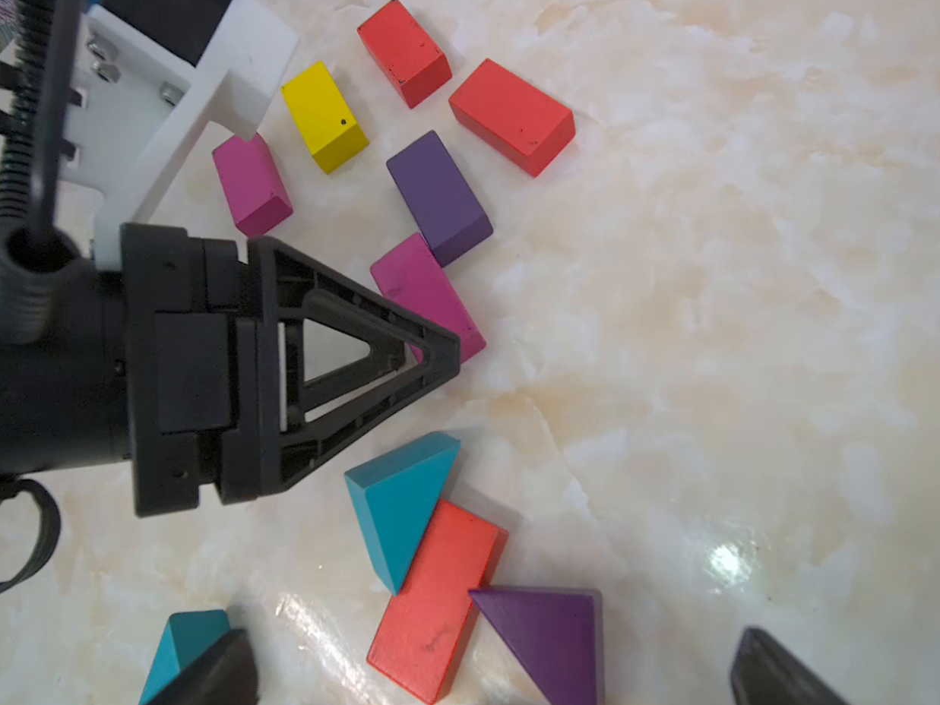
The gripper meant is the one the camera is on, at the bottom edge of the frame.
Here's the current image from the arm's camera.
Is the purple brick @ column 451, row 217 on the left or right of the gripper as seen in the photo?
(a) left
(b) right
a
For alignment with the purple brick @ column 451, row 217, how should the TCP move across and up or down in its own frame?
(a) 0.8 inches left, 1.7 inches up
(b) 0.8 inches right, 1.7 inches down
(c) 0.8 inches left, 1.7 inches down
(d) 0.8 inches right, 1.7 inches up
a
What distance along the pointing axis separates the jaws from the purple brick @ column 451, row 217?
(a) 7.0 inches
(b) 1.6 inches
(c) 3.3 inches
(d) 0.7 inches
a
